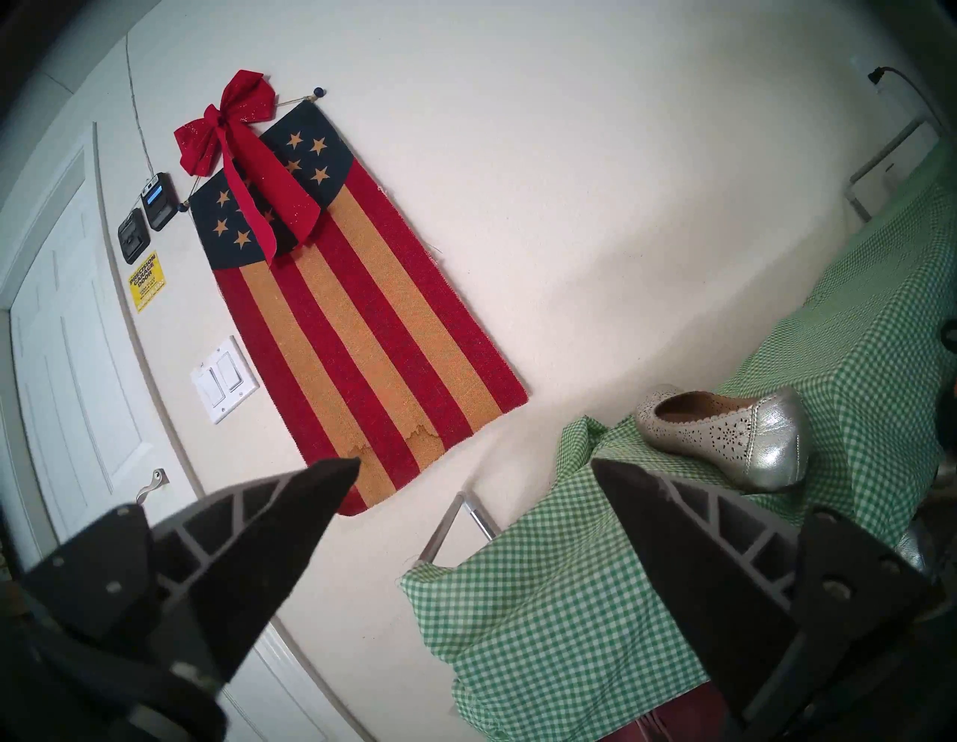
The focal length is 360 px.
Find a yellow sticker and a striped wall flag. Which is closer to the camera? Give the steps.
Yellow sticker: pixel (147, 279), depth ≈ 64.9 cm
Striped wall flag: pixel (377, 367), depth ≈ 55.6 cm
Comparison: 55.6 < 64.9
Closer: striped wall flag
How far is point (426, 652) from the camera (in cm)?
50.6
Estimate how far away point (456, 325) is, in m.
0.54
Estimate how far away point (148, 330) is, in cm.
63.5
